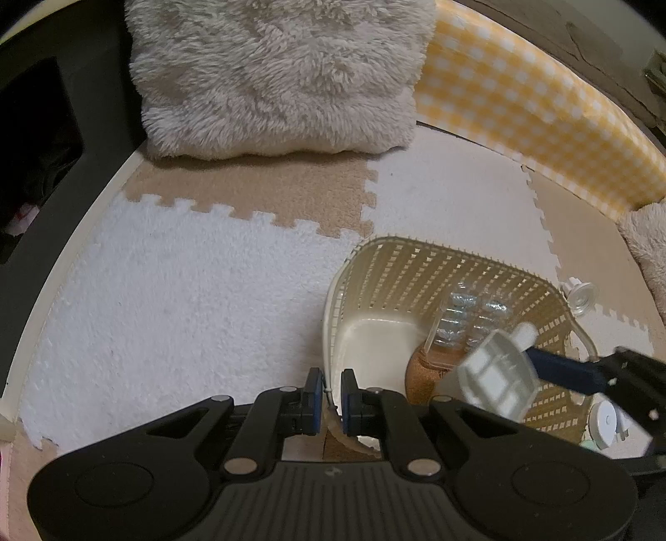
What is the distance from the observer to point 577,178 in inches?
17.63

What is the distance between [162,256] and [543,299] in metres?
0.35

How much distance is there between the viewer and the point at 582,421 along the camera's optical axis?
0.526ft

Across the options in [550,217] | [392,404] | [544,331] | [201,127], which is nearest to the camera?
[392,404]

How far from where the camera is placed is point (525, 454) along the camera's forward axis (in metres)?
0.06

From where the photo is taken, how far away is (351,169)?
1.197 feet

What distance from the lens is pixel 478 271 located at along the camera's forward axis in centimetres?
21.5

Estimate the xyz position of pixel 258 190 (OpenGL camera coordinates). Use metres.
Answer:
(-0.082, 0.127, -0.326)

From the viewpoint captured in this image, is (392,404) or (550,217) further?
(550,217)

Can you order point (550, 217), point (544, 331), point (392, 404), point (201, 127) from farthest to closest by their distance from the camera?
point (550, 217)
point (201, 127)
point (544, 331)
point (392, 404)

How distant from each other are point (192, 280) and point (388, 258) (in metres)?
0.17

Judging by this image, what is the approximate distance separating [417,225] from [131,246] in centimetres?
31.3

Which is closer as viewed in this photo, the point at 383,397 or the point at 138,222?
the point at 383,397

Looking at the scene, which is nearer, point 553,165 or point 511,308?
point 511,308

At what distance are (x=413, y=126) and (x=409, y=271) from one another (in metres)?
0.28

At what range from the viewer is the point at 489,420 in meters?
0.08

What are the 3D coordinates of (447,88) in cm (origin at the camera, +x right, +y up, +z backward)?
(18.3, 33.9, -37.9)

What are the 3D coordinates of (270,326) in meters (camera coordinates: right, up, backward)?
(-0.051, -0.019, -0.258)

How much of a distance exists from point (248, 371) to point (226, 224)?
0.502 feet

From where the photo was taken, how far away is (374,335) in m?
0.27

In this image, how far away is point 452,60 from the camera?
12.91 inches

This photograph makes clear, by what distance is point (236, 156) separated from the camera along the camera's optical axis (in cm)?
33.2

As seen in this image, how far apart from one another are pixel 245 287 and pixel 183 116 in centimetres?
20.7
